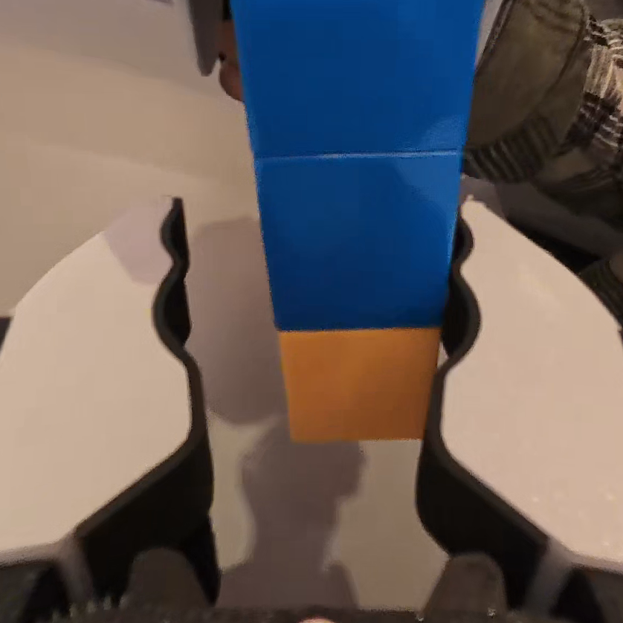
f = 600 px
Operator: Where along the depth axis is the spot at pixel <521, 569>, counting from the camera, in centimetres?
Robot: 6.9 centimetres
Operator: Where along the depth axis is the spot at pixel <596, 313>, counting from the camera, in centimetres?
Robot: 9.3 centimetres
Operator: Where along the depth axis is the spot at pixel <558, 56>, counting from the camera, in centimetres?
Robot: 28.0 centimetres
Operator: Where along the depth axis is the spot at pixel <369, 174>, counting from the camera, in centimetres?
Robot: 8.8 centimetres
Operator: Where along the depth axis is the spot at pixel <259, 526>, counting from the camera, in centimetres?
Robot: 23.1 centimetres
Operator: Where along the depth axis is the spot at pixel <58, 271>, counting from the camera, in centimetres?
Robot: 10.0 centimetres
